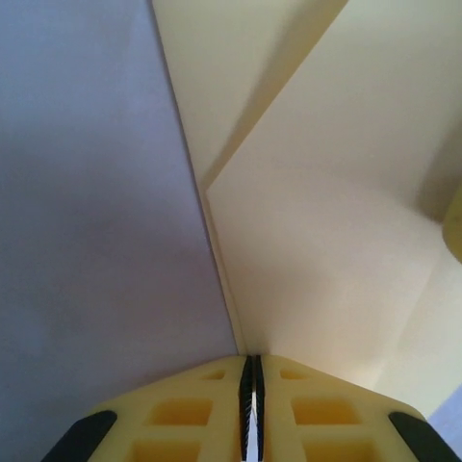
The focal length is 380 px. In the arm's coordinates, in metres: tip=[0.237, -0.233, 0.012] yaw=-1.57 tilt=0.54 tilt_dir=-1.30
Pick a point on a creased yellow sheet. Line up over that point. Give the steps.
Creased yellow sheet: pixel (415, 91)
Where the gripper would land: (252, 372)
Error right in the picture ≈ 0.043 m
Error up in the picture ≈ 0.067 m
Picture right, in the arm's axes = (cos(yaw), sin(yaw)) = (cos(-1.57), sin(-1.57)) = (0.001, -1.000)
Picture up, in the arm's axes = (-sin(yaw), cos(yaw)) = (1.000, 0.001)
Move = error right * picture right + error up * picture up = 0.043 * (0.001, -1.000) + 0.067 * (1.000, 0.001) = (0.067, -0.043) m
New position = tip + move = (0.237, -0.233) + (0.067, -0.043) = (0.304, -0.276) m
Distance to move = sqrt(0.067^2 + (-0.043)^2) = 0.080 m
Lined up before moving (within 0.02 m)? 0.080 >= 0.02, so no
